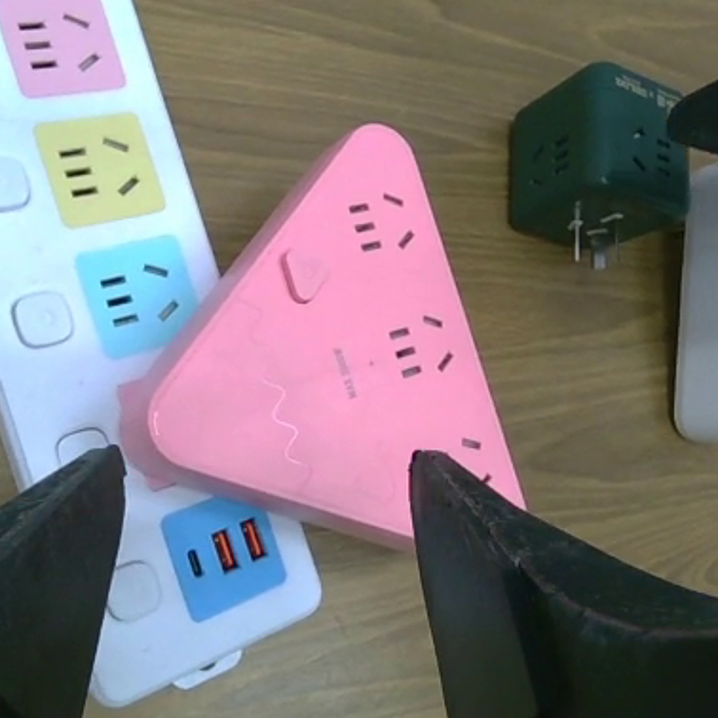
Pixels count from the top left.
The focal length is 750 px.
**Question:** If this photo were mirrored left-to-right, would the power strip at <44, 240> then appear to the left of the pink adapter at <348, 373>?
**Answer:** No

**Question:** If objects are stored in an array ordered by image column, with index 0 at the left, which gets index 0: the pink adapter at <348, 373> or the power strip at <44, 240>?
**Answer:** The power strip

